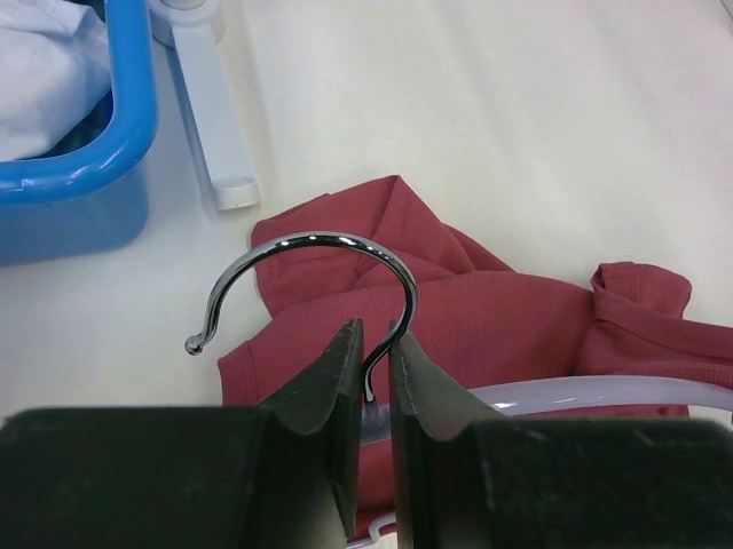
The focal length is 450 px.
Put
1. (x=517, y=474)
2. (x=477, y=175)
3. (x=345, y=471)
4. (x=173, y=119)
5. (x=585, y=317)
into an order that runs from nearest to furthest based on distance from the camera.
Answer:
(x=517, y=474), (x=345, y=471), (x=585, y=317), (x=173, y=119), (x=477, y=175)

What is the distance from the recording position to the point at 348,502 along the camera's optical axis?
0.311ft

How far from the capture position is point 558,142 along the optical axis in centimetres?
39.6

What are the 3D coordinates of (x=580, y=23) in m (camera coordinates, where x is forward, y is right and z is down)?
(0.462, 0.217, -0.263)

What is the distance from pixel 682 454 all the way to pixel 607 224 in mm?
389

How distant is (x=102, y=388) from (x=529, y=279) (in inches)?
10.71

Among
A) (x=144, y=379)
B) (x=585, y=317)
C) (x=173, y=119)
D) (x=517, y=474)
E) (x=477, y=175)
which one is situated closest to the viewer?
(x=517, y=474)

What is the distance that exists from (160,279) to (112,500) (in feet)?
0.924

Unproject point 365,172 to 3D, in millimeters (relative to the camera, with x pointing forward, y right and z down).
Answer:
(345, -5, -80)

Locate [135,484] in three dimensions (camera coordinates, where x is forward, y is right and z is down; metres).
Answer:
(0.031, -0.016, 0.015)

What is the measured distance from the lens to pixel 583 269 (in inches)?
13.89

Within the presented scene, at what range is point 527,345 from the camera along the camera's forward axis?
280 millimetres

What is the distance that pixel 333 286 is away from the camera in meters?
0.285

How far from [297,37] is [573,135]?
259mm

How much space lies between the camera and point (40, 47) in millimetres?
246

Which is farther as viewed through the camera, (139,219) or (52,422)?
(139,219)

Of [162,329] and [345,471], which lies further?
[162,329]

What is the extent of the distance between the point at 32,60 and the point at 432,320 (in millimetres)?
267

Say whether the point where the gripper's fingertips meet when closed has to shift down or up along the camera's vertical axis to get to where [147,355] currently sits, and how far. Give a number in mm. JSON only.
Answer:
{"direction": "down", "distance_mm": 29}

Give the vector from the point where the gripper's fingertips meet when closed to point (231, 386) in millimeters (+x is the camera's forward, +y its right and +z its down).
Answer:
(99, -79, 43)

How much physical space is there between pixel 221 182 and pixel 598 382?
0.811 ft

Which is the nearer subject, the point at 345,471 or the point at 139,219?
the point at 345,471

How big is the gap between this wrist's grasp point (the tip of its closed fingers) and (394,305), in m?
0.132

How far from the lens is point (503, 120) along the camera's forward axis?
392 millimetres

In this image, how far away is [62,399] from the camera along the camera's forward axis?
0.252 meters

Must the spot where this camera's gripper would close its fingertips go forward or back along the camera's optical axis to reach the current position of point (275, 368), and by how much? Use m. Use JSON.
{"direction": "forward", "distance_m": 0.104}

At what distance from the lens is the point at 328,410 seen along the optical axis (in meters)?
0.077
